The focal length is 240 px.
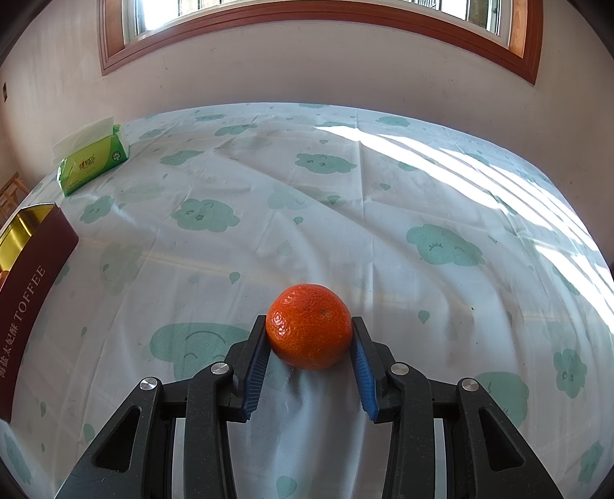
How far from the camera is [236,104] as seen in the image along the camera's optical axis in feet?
1.45

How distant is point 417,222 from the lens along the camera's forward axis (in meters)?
0.19

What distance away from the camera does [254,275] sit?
0.15m

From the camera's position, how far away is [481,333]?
0.12 metres

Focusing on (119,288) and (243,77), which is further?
(243,77)

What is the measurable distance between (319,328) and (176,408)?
0.210 ft

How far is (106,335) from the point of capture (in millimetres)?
114

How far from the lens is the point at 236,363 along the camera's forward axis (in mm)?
80

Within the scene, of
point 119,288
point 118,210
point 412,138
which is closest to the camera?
point 119,288

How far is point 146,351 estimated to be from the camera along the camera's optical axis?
112mm

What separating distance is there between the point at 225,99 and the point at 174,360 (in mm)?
773

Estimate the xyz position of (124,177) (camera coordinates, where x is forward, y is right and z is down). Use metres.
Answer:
(0.253, -0.249, -0.101)

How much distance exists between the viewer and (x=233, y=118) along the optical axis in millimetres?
374

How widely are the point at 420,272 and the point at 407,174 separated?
0.14 meters

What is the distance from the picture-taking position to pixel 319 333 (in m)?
0.10

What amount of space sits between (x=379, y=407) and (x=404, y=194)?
19.8 centimetres

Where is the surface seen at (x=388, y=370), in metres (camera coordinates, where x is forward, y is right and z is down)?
(0.074, 0.029, 0.042)

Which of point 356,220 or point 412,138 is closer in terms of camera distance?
point 356,220

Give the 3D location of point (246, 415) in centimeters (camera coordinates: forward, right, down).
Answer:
(6.3, -2.0, 5.3)

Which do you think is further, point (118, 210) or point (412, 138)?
point (412, 138)

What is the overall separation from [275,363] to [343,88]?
69.0 cm

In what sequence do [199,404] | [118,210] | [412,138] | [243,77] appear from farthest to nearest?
[243,77] > [412,138] > [118,210] > [199,404]

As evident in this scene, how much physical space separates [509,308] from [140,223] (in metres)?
0.32
